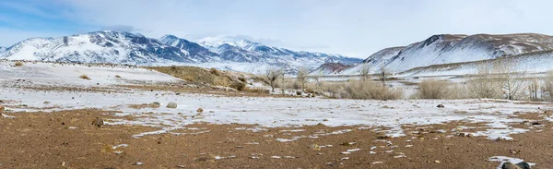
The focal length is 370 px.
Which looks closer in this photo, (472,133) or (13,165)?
(13,165)

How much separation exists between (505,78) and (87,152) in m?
41.2

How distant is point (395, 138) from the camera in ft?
31.4

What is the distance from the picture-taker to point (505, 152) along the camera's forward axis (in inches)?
288

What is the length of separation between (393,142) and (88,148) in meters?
7.04

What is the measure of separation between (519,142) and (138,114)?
12.4 metres

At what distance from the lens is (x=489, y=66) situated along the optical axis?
150ft

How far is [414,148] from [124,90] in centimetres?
2403

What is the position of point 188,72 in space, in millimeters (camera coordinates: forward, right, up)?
(57938, -13834, 1883)

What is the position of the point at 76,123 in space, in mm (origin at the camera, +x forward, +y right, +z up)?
(11227, -6077, -1179)

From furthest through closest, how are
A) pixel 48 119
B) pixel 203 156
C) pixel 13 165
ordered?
pixel 48 119
pixel 203 156
pixel 13 165

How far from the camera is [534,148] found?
769 cm

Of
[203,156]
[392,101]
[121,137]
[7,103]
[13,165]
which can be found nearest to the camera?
[13,165]

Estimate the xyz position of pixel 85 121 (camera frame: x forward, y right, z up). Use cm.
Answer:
(1164, -604, -116)

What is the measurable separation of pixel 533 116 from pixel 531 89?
3343 centimetres

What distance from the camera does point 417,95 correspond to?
42000 mm

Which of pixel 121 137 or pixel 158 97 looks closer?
pixel 121 137

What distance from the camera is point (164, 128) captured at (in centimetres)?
1141

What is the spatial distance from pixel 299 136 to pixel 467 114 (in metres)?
9.77

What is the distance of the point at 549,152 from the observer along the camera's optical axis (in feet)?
23.5

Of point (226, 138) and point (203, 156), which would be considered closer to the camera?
point (203, 156)

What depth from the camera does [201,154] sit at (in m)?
7.87

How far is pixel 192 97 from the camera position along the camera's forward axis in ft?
81.1
